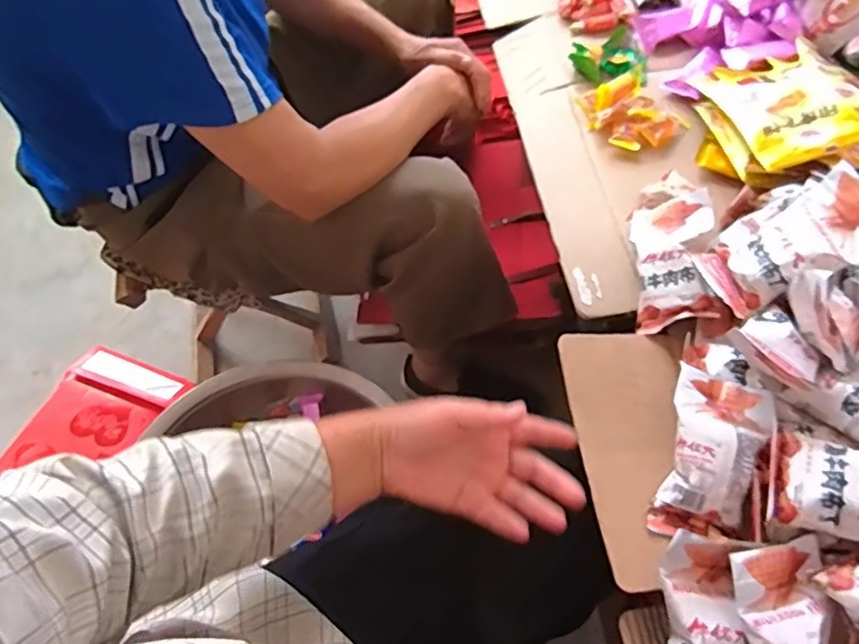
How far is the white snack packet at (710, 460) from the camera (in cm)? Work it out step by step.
Edges: (705, 372), (667, 537)
Actual size ≈ 13.4 cm
Apparent size = √((705 - 667)² + (537 - 372)²) = 169 px
Focal length ≈ 610 px
Distance = focal length × actual size / apparent size = 610 × 13.4 / 169 = 48.4 cm
